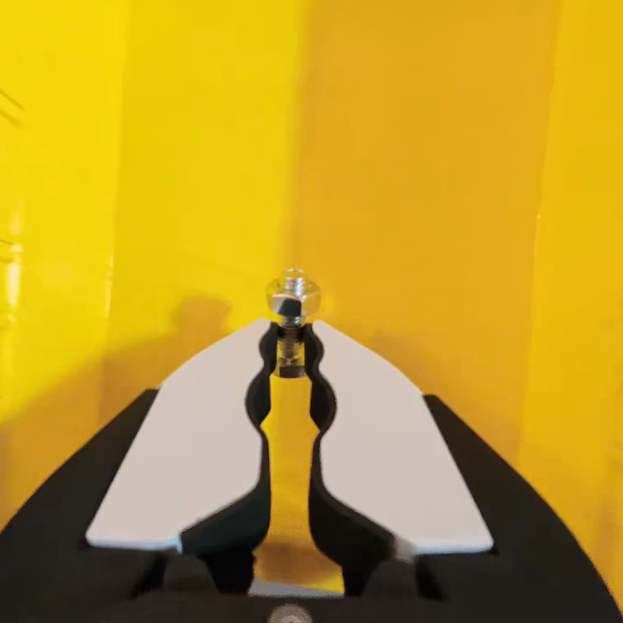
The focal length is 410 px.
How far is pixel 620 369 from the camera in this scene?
12.3 cm

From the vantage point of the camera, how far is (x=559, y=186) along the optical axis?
6.56 inches

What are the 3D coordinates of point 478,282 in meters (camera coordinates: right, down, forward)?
(0.068, -0.010, 0.174)

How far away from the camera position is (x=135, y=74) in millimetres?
194

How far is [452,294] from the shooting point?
17.5 cm

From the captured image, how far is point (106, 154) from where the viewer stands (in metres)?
0.183

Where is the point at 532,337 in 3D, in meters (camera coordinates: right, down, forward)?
(0.089, 0.012, 0.170)

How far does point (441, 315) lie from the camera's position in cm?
17.4

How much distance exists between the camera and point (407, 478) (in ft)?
0.241

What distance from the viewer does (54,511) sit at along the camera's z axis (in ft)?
0.206

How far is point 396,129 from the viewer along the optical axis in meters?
0.183

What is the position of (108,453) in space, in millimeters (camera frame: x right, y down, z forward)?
(-39, 28, 75)
